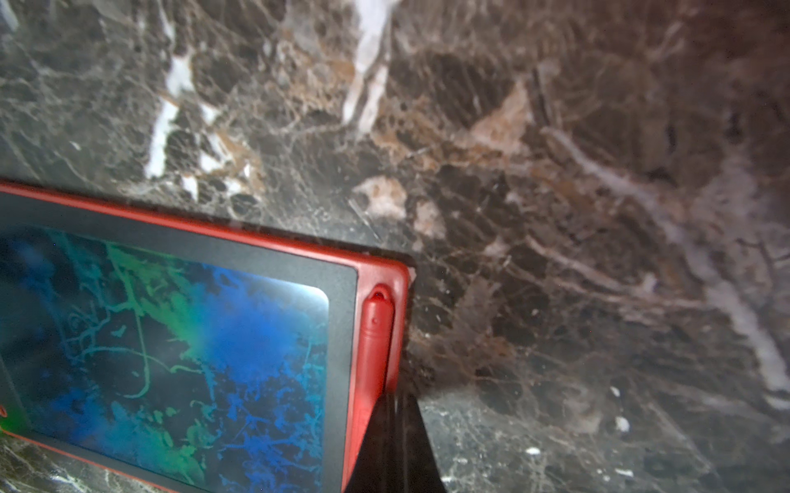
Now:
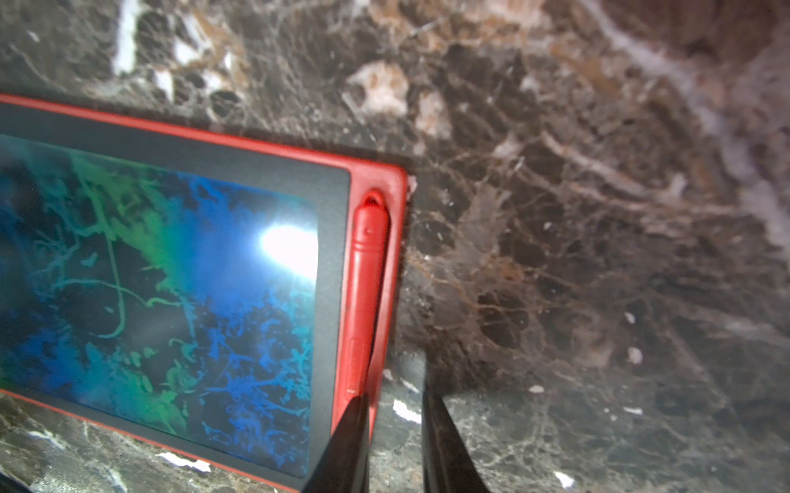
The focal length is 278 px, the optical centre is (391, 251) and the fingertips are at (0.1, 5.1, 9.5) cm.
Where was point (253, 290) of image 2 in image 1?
[269, 362]
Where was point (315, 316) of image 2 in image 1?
[326, 386]
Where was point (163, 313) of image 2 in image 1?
[185, 378]
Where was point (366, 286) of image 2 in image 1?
[374, 366]
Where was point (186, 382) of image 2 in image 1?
[205, 438]
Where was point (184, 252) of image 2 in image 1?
[206, 328]
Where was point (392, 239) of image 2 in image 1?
[396, 326]
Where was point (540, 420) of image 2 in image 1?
[538, 479]
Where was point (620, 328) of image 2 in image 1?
[606, 400]
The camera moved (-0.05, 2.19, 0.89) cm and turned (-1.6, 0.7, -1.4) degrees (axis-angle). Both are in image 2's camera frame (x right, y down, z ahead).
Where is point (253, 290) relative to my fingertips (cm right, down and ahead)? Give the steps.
Match in image 1: (269, 362)
Lens distortion: small, but non-square pixels can throw off triangulation
Depth by eye ≈ 9.5 cm
Right of the camera = (x - centre x) × depth / focal length = (253 - 391) × 9.5 / 278 = -4.7 cm
Down from the camera = (y - centre y) × depth / focal length = (290 - 251) × 9.5 / 278 = 1.3 cm
Offset = (right, down, depth) - fingertips = (-4.7, 1.3, 9.5) - (0.1, 5.1, 9.5) = (-4.8, -3.8, 0.0) cm
Would the fingertips close on that exact spot? no
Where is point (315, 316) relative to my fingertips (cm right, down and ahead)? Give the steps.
Match in image 1: (326, 386)
Lens distortion: small
With the camera's turn undone = (326, 386) rotated by (1.6, -0.7, 1.4) degrees = (320, 375)
Disparity in y = 375 - 316 = 59 px
Pixels from centre = 375 - 251 = 124 px
Depth = (focal length × move down - pixels from centre × move ahead) / disparity = (278 × 2.19 - 124 × 0.89) / 59 = (608.82 - 110.36) / 59 = 498.46 / 59 = 8.4 cm
Right of the camera ≈ -2.3 cm
Down from the camera ≈ 1.8 cm
Offset = (right, down, depth) - fingertips = (-2.3, 1.8, 8.4) - (0.1, 5.1, 9.5) = (-2.4, -3.3, -1.1) cm
Would the fingertips close on that exact spot? no
